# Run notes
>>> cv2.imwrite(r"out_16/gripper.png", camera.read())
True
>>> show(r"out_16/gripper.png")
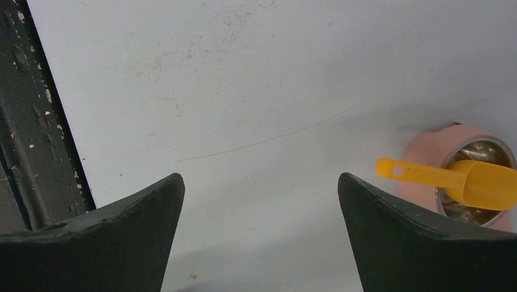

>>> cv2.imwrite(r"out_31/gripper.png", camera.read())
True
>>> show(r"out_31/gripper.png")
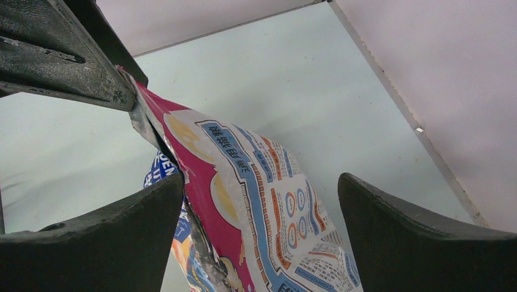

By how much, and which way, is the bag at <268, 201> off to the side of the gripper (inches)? Right: 0.3 inches
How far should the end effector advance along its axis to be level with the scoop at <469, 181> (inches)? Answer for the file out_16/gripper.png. Around 3.7 inches
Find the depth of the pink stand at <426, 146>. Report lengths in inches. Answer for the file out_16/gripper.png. Around 14.0 inches
